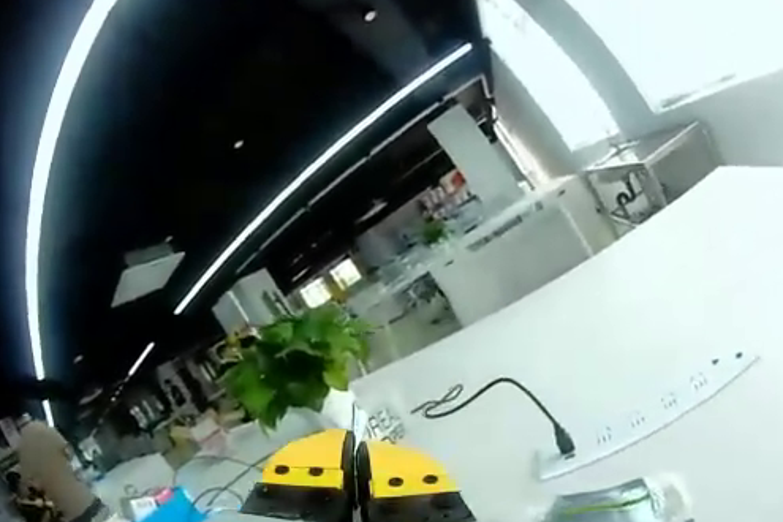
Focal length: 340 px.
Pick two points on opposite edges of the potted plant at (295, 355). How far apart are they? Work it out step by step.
True size ≈ 21.5 cm
Edges: (278, 319), (320, 410)
Apparent size = √((320 - 278)² + (410 - 319)²) = 100 px
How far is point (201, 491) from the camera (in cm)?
80.5
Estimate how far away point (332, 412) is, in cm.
70.0
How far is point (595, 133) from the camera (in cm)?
214.7
